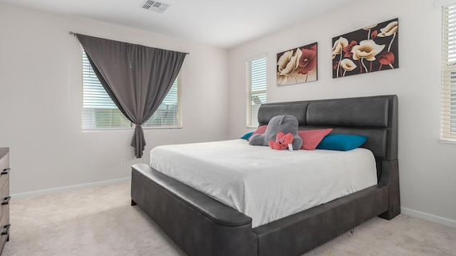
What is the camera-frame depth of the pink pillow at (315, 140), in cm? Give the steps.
Edge pixels: (298, 132), (332, 129)
Real size across the view ≈ 38.7 cm
Apparent size = √((332 − 298)² + (132 − 129)²) = 34 px
Focal length ≈ 240 px
Depth = focal length × real size / apparent size = 240 × 38.7 / 34 = 273.2 cm
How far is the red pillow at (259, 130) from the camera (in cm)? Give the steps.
Edge pixels: (252, 134), (267, 125)
Real size across the view ≈ 25.1 cm
Apparent size = √((267 − 252)² + (134 − 125)²) = 17 px
Depth = focal length × real size / apparent size = 240 × 25.1 / 17 = 354.4 cm
